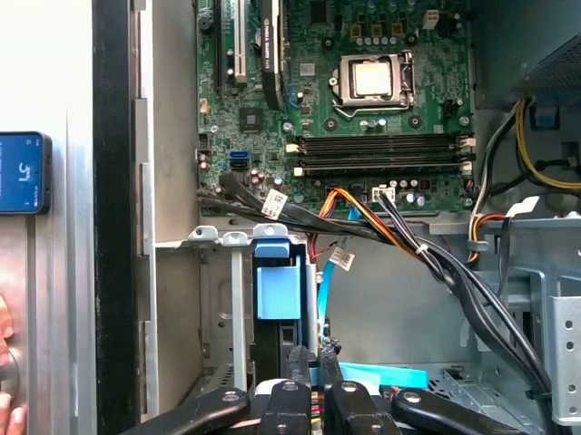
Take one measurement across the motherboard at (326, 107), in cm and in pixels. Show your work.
True size ≈ 24.2 cm
Edges: (199, 107), (470, 107)
Size in pixels = 470 - 199 = 271 px
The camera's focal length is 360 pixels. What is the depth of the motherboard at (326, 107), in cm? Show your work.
Depth = focal length * true size / size in pixels = 360 * 24.2 / 271 = 32.1 cm
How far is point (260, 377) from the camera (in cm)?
18.3
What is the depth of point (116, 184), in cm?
16.6
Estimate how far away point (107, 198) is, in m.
0.166
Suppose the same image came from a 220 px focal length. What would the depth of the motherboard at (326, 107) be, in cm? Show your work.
Depth = focal length * true size / size in pixels = 220 * 24.2 / 271 = 19.6 cm
